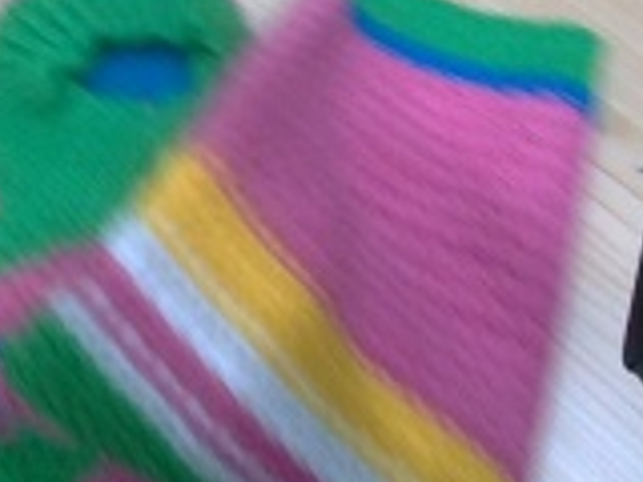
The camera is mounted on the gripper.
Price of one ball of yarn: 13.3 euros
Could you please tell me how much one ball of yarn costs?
One ball of yarn costs 13.3 euros.
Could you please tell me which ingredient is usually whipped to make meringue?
Egg whites
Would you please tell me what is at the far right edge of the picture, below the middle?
It is a black object that is only partly in view, so I can't tell exactly what it is.
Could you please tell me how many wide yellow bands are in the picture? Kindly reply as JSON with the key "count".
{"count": 1}
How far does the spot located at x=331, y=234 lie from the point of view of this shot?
It's roughly 146mm from the lens.
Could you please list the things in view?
Colourful striped knitted item, pale wood-like surface, part of a dark object
